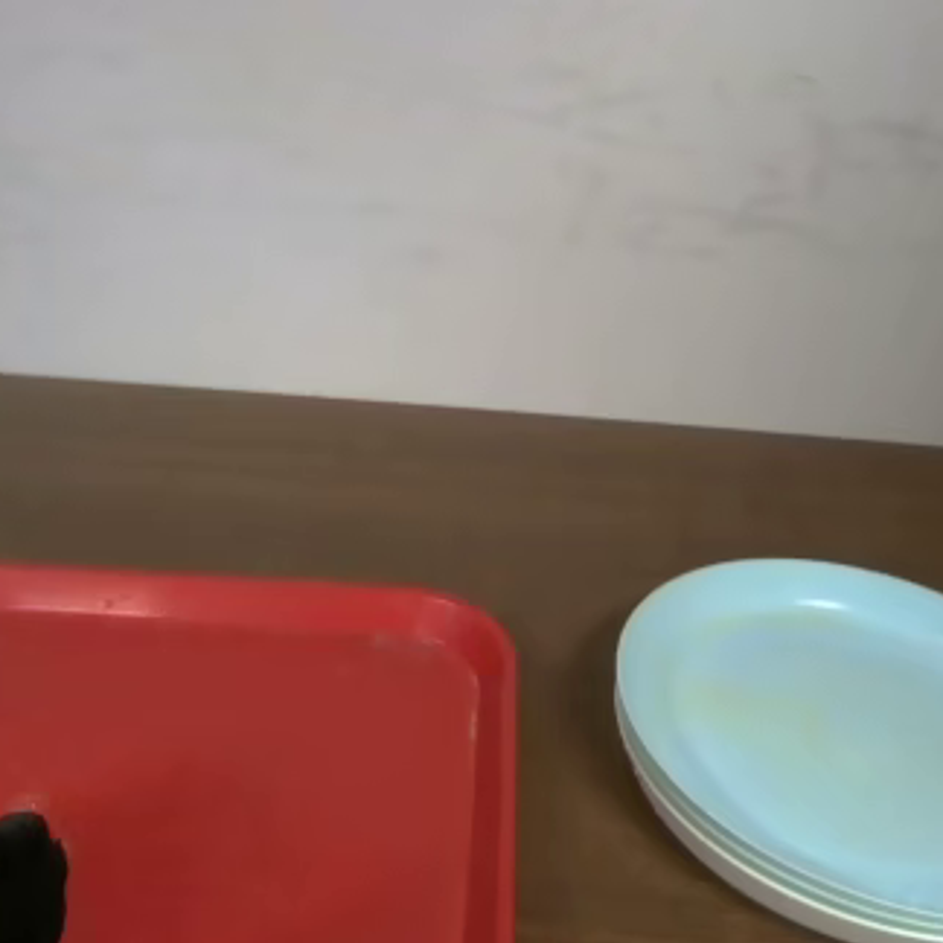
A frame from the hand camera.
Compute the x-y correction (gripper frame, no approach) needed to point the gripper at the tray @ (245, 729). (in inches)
It's 3.8in to the left and 5.6in down.
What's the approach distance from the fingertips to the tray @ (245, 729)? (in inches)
Around 8.3in forward.
